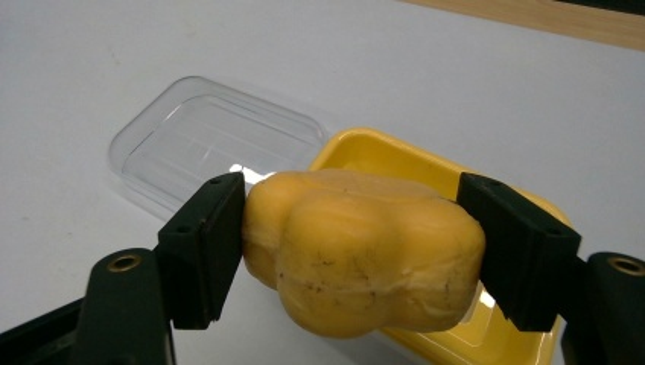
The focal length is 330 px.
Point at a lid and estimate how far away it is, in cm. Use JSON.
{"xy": [209, 131], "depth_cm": 24.3}
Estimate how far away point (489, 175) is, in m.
0.211
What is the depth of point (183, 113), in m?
0.255
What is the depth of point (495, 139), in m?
0.225
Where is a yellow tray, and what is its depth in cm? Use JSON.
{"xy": [484, 341], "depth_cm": 15.6}
